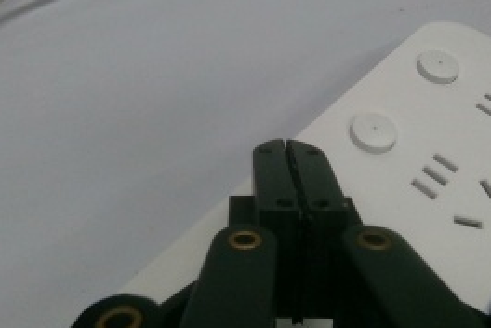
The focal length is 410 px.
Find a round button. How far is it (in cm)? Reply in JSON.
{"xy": [372, 131], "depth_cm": 12.6}
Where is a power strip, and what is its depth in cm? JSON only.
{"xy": [452, 140], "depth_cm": 12.7}
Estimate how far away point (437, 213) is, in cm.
11.3
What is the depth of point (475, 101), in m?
0.136
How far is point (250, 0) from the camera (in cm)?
21.3
